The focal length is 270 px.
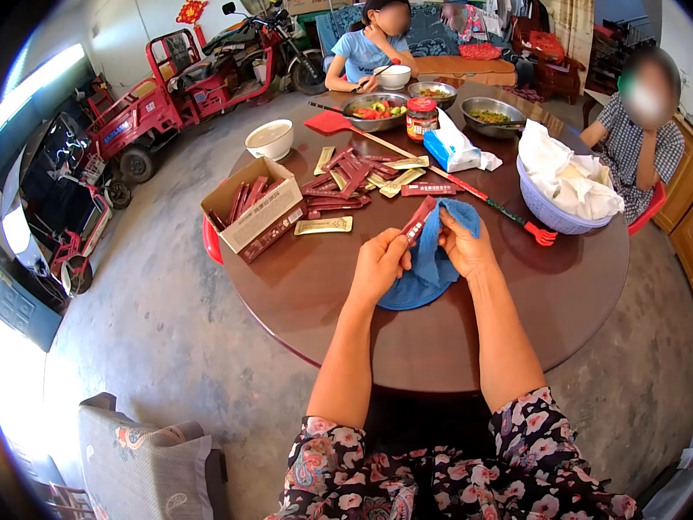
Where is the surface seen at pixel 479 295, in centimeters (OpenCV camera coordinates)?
(18.1, 4.9, 32.6)

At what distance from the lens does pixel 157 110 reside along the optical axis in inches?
61.93

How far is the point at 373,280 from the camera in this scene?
34.4 cm

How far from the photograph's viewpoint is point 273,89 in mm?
2268

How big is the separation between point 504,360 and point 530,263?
29.3cm

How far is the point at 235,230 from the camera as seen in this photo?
432 millimetres

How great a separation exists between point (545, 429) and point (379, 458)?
0.222 m

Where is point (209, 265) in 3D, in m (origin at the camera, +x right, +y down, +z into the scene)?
(-0.783, 0.028, 1.362)

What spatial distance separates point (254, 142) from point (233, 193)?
24.0 centimetres

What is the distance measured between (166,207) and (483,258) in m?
2.287

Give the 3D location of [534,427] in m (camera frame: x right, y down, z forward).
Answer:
(0.210, 0.194, 0.199)

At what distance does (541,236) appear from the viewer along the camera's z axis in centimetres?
39.3

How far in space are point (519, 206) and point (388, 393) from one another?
0.480 metres

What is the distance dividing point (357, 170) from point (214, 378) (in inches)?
43.00

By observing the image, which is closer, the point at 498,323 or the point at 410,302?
the point at 498,323

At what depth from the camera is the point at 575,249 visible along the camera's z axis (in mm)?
426

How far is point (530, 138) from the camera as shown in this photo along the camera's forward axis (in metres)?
0.395

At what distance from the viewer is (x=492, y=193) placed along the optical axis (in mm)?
515

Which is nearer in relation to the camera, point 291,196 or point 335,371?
point 335,371

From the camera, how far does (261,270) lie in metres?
0.534

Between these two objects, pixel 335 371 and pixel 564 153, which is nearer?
pixel 335 371
